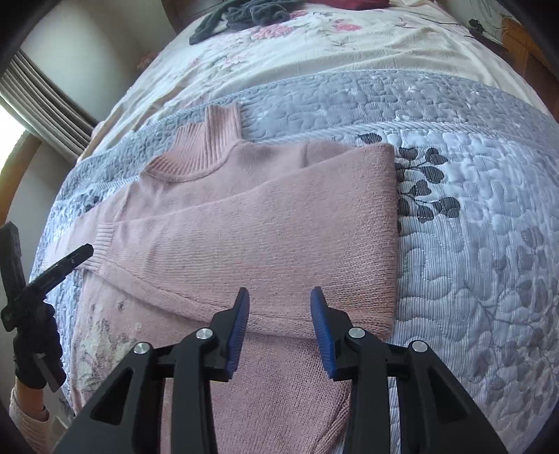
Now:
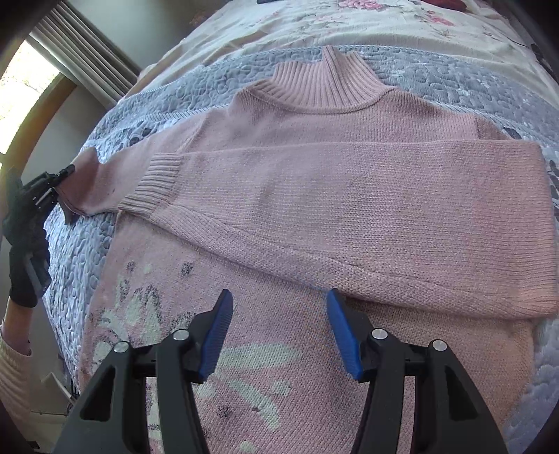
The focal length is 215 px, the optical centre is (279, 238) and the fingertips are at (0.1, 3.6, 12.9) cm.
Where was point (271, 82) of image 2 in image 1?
[165, 156]
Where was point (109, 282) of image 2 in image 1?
[82, 320]
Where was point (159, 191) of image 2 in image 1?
[102, 253]
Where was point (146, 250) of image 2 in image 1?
[100, 295]
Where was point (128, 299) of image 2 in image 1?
[93, 329]
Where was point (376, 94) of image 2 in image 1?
[227, 151]
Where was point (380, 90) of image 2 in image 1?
[230, 147]
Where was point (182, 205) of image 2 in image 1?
[114, 262]
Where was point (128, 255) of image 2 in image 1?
[90, 299]
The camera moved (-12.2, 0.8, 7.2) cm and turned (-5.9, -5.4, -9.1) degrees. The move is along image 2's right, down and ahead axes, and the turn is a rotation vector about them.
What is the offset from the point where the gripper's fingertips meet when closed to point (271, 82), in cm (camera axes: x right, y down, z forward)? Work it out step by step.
Same point in image 1: (165, 156)
Lens distortion: too large to triangulate
Depth ≈ 21.5 cm
Right of the camera ≈ -1.0 cm
Down from the camera ≈ -19.3 cm
Offset = (right, down, depth) - fingertips = (-1.0, -19.3, 21.5) - (0.1, 3.6, 12.9) = (-1.1, -22.9, 8.6) cm
If I closed now, would that point be between the fingertips? no
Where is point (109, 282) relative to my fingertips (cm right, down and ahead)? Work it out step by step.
Same point in image 1: (82, 320)
Lens distortion: too large to triangulate
Depth ≈ 19.3 cm
Right of the camera ≈ -20.4 cm
Down from the camera ≈ 5.3 cm
Offset = (right, down, depth) - fingertips = (-20.4, 5.3, 19.3) - (0.1, 3.6, 12.9) = (-20.5, 1.7, 6.4) cm
If I closed now, would that point be between the fingertips? no
